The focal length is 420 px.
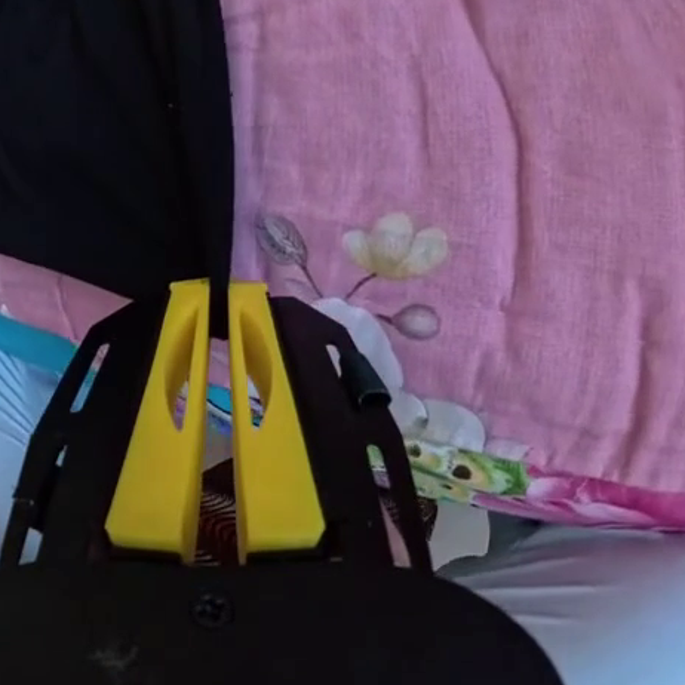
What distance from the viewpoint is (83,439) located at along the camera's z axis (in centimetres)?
6.6

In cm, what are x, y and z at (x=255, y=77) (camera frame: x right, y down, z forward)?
(-3.6, -12.8, 17.4)

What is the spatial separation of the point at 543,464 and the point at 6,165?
402mm

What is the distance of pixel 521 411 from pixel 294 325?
0.12m

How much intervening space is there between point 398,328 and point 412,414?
0.142ft

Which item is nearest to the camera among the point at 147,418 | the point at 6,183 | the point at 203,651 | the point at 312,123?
the point at 203,651

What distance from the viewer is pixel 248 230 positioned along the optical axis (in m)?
0.19

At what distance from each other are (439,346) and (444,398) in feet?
0.08

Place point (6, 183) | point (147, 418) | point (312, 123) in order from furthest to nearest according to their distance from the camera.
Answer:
point (6, 183) → point (312, 123) → point (147, 418)

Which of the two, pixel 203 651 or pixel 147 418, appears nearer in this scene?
pixel 203 651

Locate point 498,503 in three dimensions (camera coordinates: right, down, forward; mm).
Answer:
(95, 93, 237)

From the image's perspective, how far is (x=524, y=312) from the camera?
0.518 feet

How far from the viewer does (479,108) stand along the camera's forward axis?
0.15 metres

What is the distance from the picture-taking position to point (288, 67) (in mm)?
167

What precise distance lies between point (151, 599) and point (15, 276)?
375 mm

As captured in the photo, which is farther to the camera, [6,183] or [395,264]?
[6,183]

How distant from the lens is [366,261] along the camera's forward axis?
0.17 m

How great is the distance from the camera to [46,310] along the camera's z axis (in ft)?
0.91

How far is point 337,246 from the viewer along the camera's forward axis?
176 mm

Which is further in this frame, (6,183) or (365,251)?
(6,183)

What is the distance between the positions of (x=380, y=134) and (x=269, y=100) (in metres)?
0.06

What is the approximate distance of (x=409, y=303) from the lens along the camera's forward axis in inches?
6.77

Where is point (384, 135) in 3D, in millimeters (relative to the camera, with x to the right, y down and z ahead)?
(21, -83, 160)
